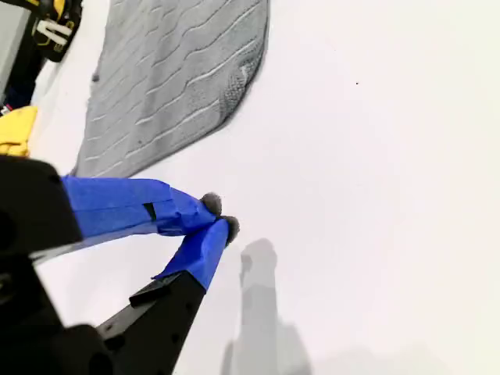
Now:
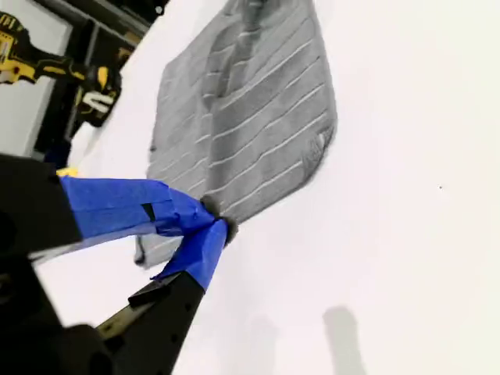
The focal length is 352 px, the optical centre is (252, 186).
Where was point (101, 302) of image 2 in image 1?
hidden
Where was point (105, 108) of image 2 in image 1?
[63, 41]
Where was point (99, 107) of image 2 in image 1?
[56, 38]
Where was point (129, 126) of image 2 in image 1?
[83, 60]
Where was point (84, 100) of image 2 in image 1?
[39, 29]
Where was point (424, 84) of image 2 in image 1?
out of view
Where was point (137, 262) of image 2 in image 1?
hidden
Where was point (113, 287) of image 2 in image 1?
hidden
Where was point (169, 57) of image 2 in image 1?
out of view
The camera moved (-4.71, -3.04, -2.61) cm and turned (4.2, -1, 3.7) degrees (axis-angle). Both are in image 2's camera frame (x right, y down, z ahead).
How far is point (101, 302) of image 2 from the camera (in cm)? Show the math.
Same point in image 1: hidden, so can't triangulate
Estimated depth ~ 40.5 cm
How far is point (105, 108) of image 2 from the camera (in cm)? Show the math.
Same point in image 1: (63, 41)
Lens distortion: small
Corrected for the turn = (63, 41) rotated by (-4.2, 1, -3.7) degrees = (68, 83)
Shift in x = 68 - 105 = -37 px
Pixels from centre = 68 - 252 = -184 px
Depth = (focal length * move right - pixels from centre * move ahead) / shift = (352 * (-4.71) - (-184) * (-2.61)) / (-37) = (-1657.92 - 480.24) / (-37) = -2138.16 / (-37) = 57.8 cm
